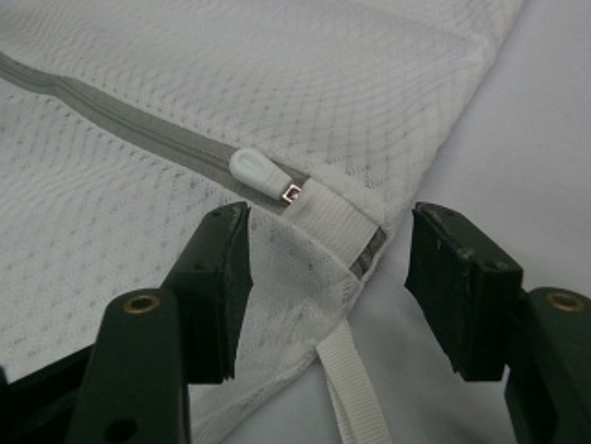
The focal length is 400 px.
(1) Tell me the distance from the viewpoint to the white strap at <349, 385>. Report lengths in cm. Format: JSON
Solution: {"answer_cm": 10}
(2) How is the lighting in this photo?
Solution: The lighting is soft and rather dim, giving the picture a slightly grey look.
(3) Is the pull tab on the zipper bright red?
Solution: No, it's white.
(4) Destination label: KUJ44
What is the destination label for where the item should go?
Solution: KUJ44
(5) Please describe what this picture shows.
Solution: A black two-fingered gripper is positioned over the corner of a zippered mesh fabric item lying on a plain pale surface.
